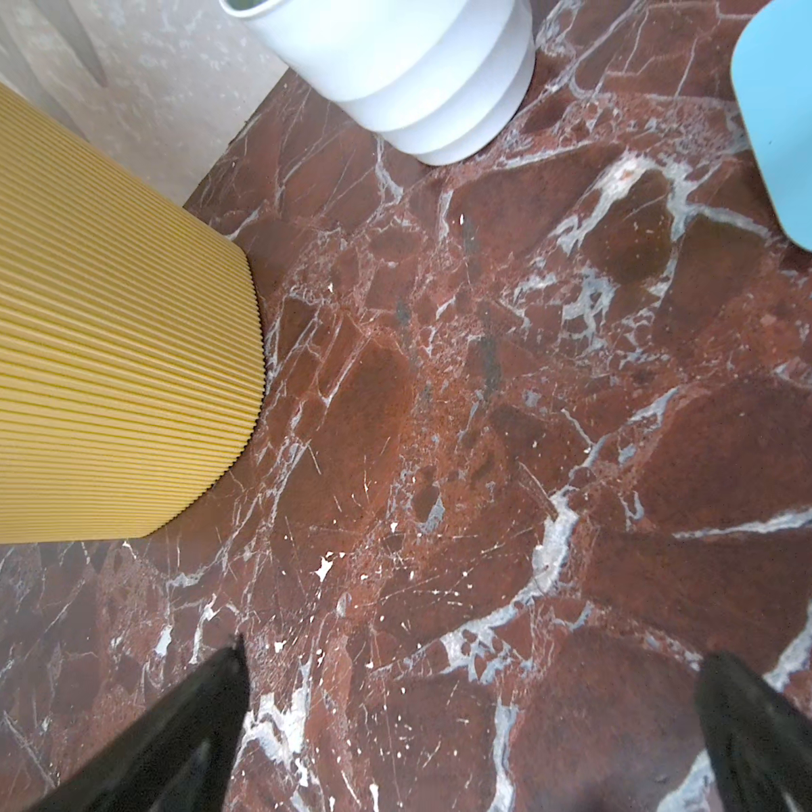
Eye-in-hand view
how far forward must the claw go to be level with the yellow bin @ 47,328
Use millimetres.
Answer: Approx. 144 millimetres.
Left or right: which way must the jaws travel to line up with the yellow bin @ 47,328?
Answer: Looks like left.
